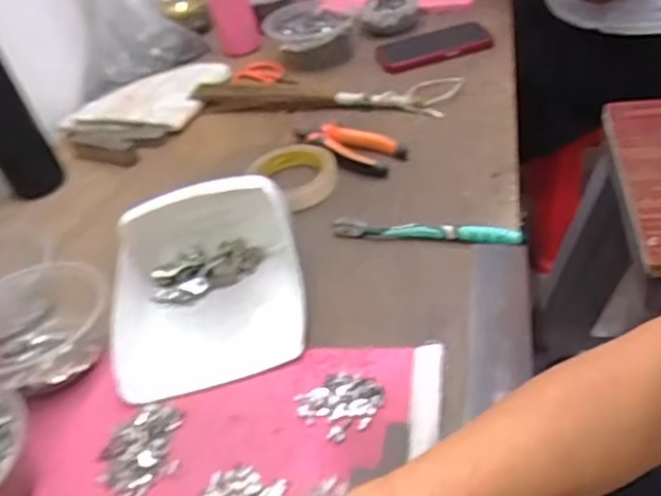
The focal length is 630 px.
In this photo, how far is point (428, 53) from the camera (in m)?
0.898

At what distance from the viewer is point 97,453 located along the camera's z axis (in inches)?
19.42

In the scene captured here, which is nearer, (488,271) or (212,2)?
(488,271)

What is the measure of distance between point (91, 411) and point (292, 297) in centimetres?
17.1

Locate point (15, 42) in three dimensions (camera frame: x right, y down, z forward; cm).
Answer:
(-45.3, -30.2, 96.4)

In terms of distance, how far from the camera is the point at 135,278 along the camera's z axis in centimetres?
60.5

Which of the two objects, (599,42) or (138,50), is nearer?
(138,50)

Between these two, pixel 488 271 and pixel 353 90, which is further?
pixel 353 90

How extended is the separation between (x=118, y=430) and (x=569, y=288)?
0.751m

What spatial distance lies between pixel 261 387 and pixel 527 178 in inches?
38.52

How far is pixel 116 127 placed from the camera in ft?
2.855

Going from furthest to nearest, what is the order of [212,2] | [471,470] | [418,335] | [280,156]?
[212,2] > [280,156] > [418,335] > [471,470]

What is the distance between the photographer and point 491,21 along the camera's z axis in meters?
0.937

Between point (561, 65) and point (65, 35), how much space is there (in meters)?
0.839

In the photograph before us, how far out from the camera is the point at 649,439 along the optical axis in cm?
34.5

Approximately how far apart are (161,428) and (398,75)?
57.3 cm

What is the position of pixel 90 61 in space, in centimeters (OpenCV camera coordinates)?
(-35.8, -28.3, 98.7)

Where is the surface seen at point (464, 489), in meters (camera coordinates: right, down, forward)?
(0.069, 0.122, 0.327)

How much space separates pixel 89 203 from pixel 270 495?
0.444 meters

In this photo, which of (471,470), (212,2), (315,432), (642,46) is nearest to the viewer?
(471,470)

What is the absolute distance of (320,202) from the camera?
0.677 metres

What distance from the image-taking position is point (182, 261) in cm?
63.3

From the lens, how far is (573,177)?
130.1 centimetres
